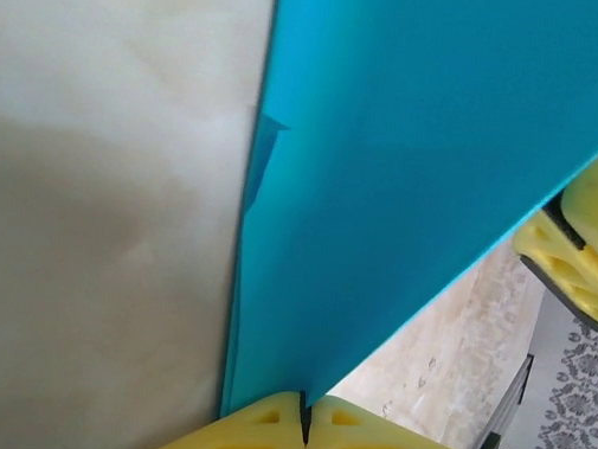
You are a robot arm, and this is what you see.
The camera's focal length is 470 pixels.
the point at (415, 297) depth (inches)	3.0
the point at (540, 107) depth (inches)	2.7
nearer item, the point at (407, 275) vs the point at (52, 199)	point at (52, 199)
